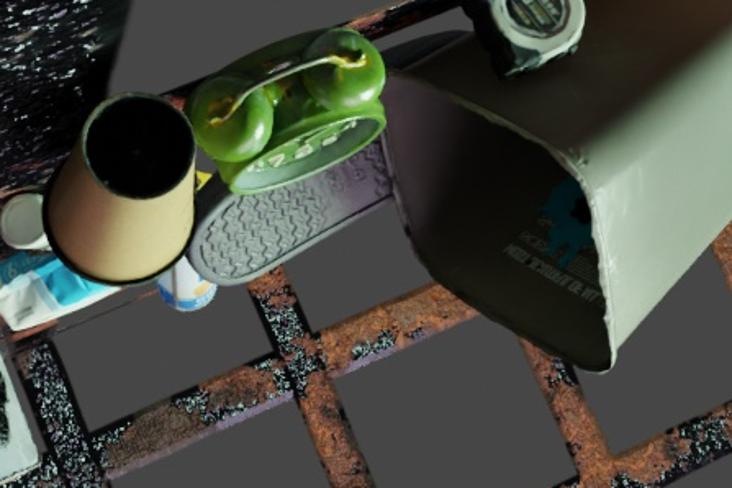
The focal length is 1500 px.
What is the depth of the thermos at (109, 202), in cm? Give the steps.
Opposite edges: (120, 96), (120, 287)
Real size across the view ≈ 10.8 cm
Apparent size = 287 − 96 = 191 px
Depth = focal length × real size ÷ apparent size = 1500 × 10.8 ÷ 191 = 84.8 cm
